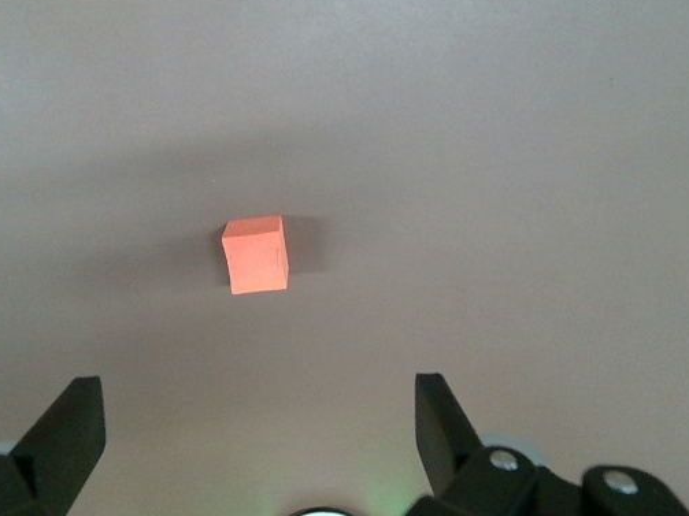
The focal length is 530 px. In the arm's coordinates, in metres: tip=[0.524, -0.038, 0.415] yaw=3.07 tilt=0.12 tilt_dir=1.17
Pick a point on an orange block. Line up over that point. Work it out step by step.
Orange block: pixel (254, 242)
Where the gripper would land: (296, 155)
Error right in the picture ≈ -0.042 m
Error up in the picture ≈ -0.082 m
Picture right, in the arm's axes = (cos(yaw), sin(yaw)) = (cos(3.07), sin(3.07)) = (-0.997, 0.072)
Picture up, in the arm's axes = (-sin(yaw), cos(yaw)) = (-0.072, -0.997)
Move = error right × picture right + error up × picture up = -0.042 × (-0.997, 0.072) + (-0.082) × (-0.072, -0.997) = (0.048, 0.079) m
Goal = tip + move = (0.524, -0.038) + (0.048, 0.079) = (0.572, 0.041) m
Distance to move = √(0.048² + 0.079²) = 0.092 m
Lined up already (within 0.02 m)? 0.092 ≥ 0.02, so no
